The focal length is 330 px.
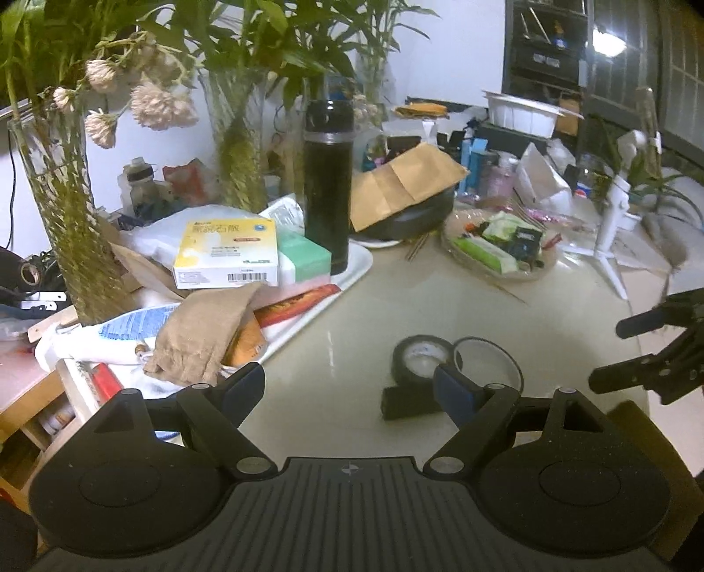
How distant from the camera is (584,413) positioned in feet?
0.225

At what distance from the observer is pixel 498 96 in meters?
0.737

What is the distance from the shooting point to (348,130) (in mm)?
370

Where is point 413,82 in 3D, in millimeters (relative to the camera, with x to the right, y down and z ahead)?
(304, -988, 1287)

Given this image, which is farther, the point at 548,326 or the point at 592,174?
the point at 592,174

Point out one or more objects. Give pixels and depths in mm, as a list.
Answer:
- pale desk (352, 308): 420 mm

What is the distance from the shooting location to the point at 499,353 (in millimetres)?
353

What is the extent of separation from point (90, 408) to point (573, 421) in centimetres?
36.9

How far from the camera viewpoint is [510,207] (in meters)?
0.620

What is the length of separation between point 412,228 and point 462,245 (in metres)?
0.089

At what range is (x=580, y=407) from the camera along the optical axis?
0.235ft

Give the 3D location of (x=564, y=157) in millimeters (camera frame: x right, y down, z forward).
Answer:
(758, -477, 894)

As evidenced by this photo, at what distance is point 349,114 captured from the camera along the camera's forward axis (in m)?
0.359

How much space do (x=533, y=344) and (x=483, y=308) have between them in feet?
0.289

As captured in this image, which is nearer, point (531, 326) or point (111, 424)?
point (111, 424)

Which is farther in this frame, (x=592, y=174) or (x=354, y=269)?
(x=592, y=174)

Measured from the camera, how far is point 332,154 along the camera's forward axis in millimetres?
380

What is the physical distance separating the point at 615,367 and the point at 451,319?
24.9 cm
